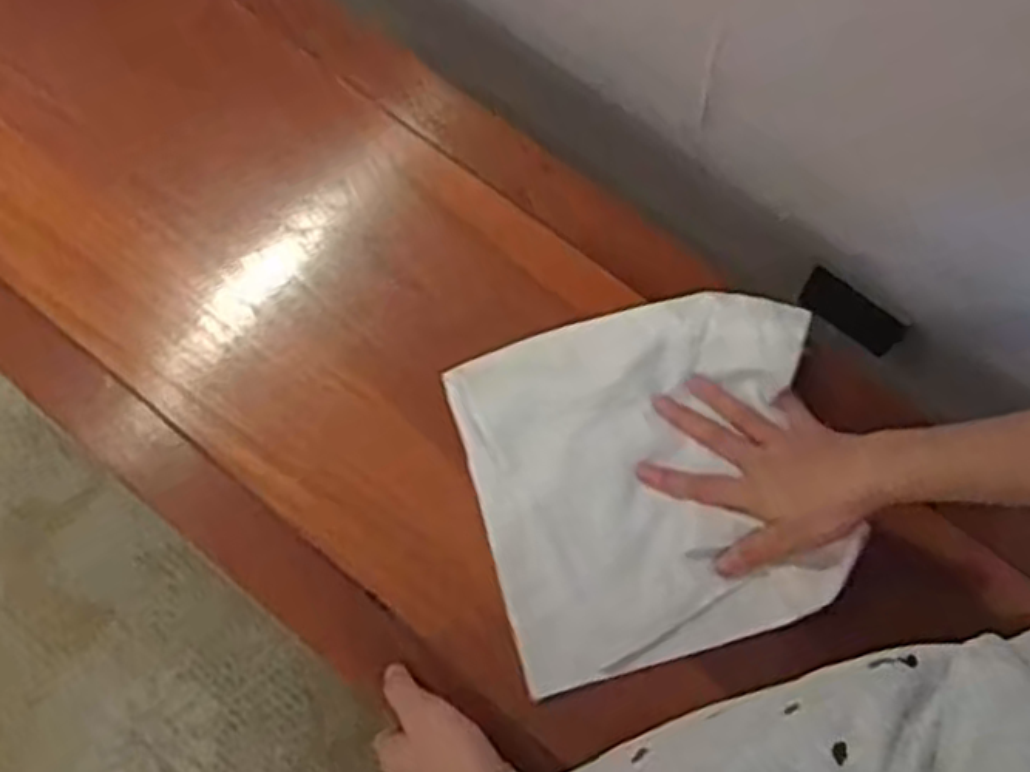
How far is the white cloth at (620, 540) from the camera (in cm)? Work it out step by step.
Endpoints: (510, 628), (867, 529)
Actual size ≈ 24.8 cm
Size in pixels = sqrt((867 - 510)^2 + (628 - 529)^2) = 370 px
Focal length ≈ 1030 px
Distance from the camera = focal length * actual size / size in pixels = 1030 * 24.8 / 370 = 69.0 cm
